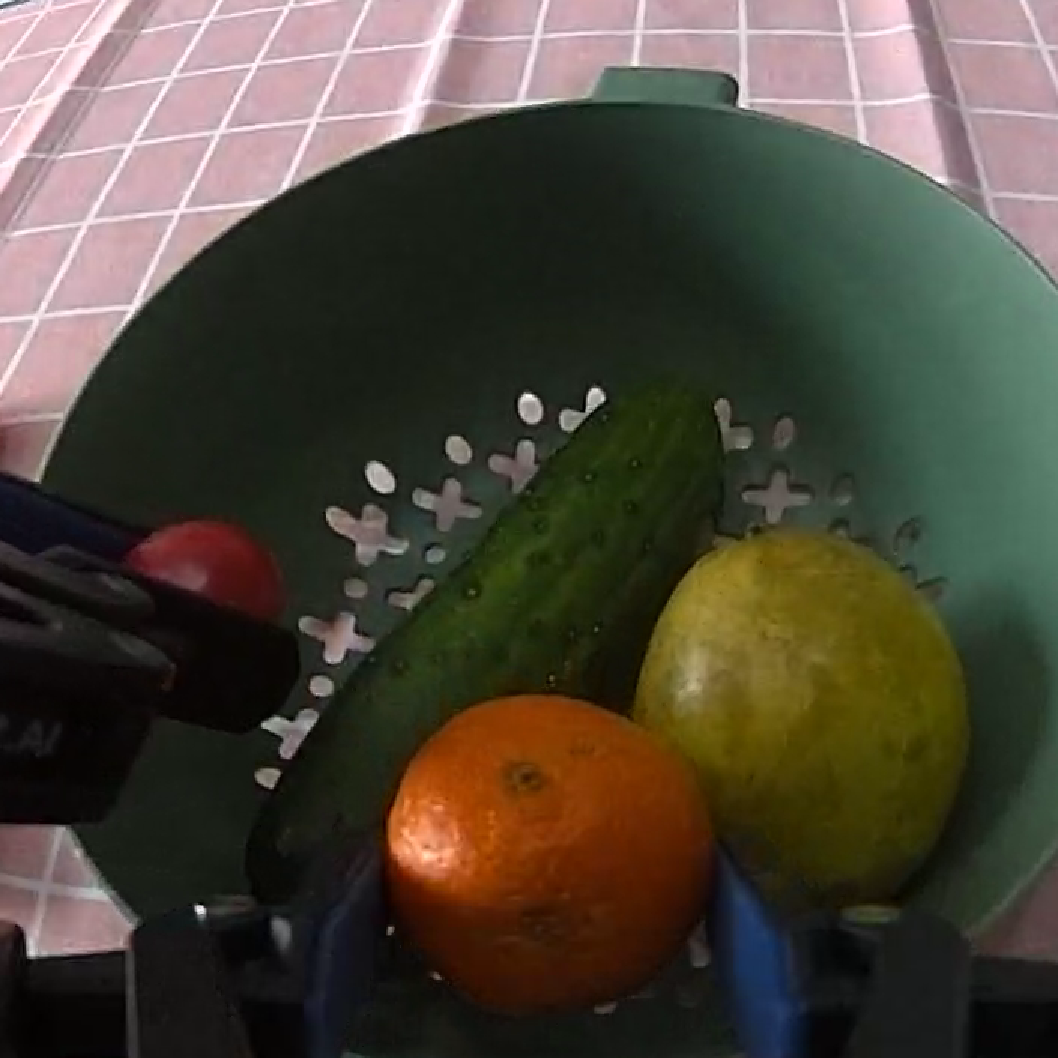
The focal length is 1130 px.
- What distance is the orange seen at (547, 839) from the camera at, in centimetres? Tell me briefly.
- Seen from the camera, the orange seen at (547, 839) lies at a depth of 12.5 centimetres.
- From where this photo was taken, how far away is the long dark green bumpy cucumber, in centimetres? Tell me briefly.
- The distance from the camera to the long dark green bumpy cucumber is 20.9 centimetres.
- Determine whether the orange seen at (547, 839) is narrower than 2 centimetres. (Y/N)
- N
